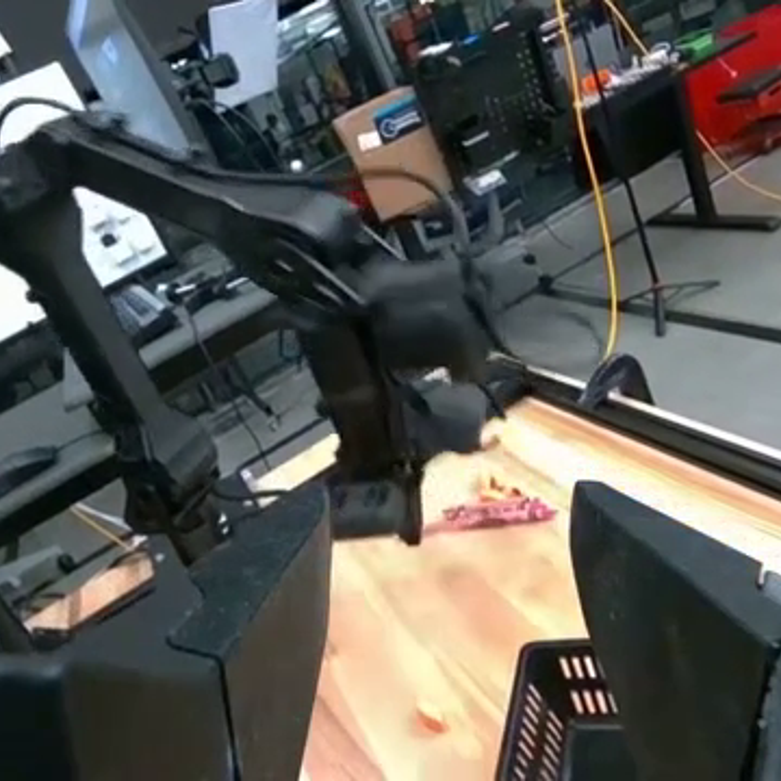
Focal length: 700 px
What is the vertical displacement of the black basket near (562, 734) from the gripper axis in the gripper's own frame?
A: up 10 inches
B: down 10 inches
B: down 10 inches
By how much, and which way, is the black basket off to the side of the gripper?
A: right 3 inches
B: left 3 inches
A: right 3 inches
How much more must the gripper move forward for its fingers to be level with the black basket?
A: 17 inches
B: 2 inches
C: 8 inches
D: 4 inches
C: 8 inches
